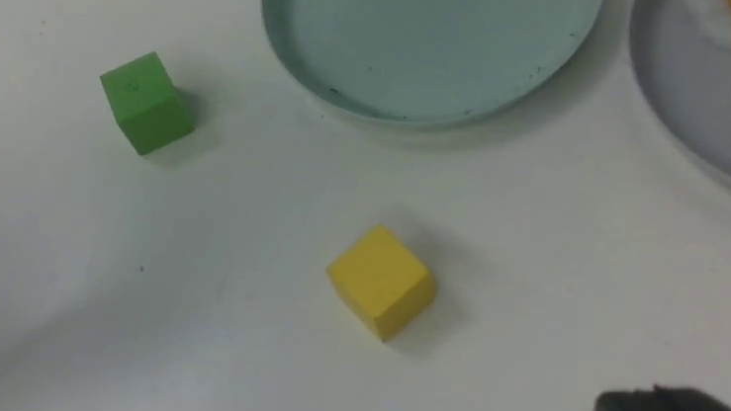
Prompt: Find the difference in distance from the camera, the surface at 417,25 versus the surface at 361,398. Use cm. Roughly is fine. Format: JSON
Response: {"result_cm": 9}

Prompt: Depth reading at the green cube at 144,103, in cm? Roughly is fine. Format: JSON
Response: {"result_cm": 47}

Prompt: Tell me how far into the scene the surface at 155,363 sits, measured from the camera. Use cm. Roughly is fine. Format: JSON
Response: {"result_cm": 44}

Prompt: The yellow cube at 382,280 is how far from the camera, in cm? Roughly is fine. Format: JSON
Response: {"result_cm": 41}

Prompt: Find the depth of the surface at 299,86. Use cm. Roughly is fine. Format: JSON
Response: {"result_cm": 50}

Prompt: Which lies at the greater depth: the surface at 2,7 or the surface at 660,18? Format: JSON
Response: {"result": "surface at 2,7"}

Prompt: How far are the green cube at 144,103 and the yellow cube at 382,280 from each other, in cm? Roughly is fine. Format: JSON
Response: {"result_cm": 16}

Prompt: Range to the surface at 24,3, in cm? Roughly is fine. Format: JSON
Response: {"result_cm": 56}

